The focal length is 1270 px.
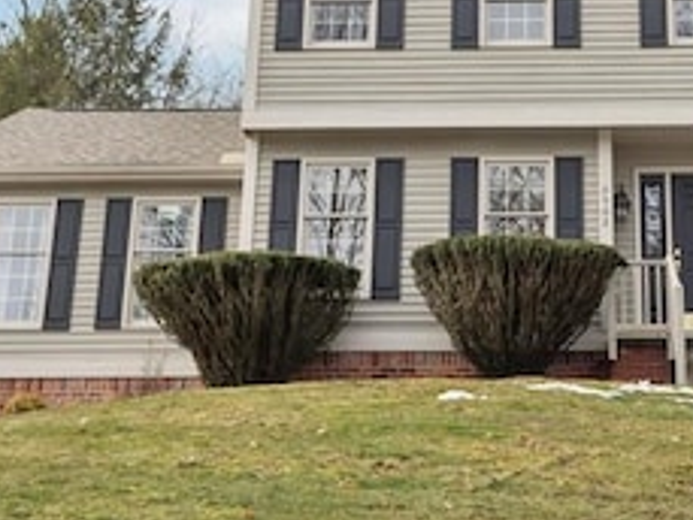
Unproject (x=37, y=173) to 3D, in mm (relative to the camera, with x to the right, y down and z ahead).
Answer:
(-3850, -1136, 16847)

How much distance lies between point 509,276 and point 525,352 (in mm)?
852

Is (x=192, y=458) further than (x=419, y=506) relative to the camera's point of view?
Yes

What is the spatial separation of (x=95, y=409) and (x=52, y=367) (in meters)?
4.65

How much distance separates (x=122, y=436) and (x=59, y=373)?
22.2ft

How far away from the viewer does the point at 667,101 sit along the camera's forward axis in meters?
14.6

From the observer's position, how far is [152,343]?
16.3m

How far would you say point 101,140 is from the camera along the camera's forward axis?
17857 mm

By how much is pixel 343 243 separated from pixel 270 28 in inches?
111

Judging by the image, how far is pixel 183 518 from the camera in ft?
23.5

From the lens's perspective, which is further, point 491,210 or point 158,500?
point 491,210

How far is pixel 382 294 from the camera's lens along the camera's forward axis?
15.0 m

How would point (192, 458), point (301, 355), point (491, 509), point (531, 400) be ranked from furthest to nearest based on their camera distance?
point (301, 355) > point (531, 400) > point (192, 458) > point (491, 509)

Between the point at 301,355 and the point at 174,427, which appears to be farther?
the point at 301,355

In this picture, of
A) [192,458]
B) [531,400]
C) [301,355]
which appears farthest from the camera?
[301,355]

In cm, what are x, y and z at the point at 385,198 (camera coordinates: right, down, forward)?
(48, -74, 1524)

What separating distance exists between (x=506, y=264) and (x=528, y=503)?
6054mm

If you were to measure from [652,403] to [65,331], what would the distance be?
8.42 m

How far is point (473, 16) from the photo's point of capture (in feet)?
50.3

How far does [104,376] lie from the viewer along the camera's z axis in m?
16.3

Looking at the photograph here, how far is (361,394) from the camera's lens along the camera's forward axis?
11342mm

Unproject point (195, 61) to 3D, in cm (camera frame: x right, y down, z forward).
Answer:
(-380, -508, 3287)

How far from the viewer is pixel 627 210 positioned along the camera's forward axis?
15014 millimetres
